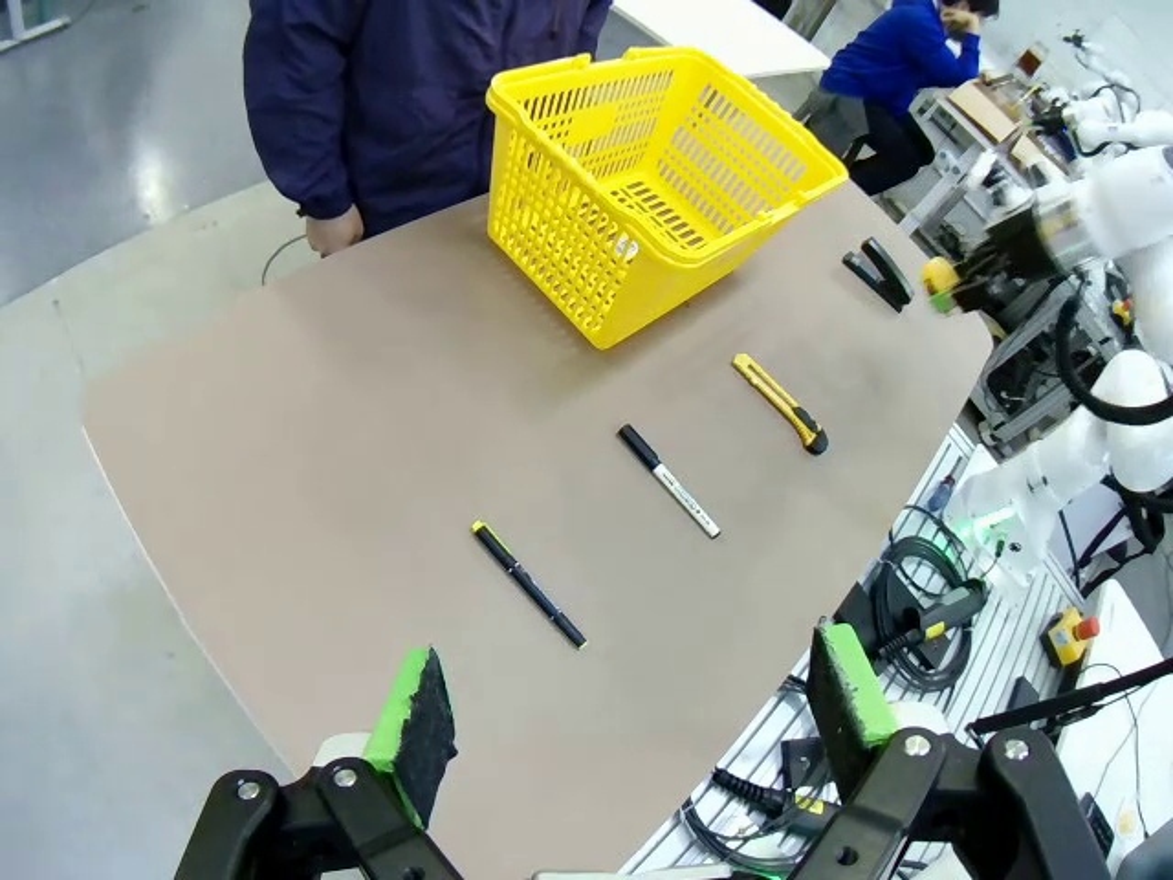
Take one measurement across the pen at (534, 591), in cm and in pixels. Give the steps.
Actual size: about 13.3 cm
Opposite edges: (474, 522), (581, 646)
Size in the image = sqrt((581 - 474)^2 + (646 - 522)^2) = 164 px
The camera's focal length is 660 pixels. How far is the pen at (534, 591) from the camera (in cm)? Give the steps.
Depth = focal length * actual size / size in the image = 660 * 13.3 / 164 = 53.5 cm
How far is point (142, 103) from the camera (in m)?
1.758
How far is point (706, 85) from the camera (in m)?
0.721
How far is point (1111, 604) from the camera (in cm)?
94.9
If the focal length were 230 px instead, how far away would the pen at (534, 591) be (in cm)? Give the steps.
Depth = focal length * actual size / size in the image = 230 * 13.3 / 164 = 18.7 cm
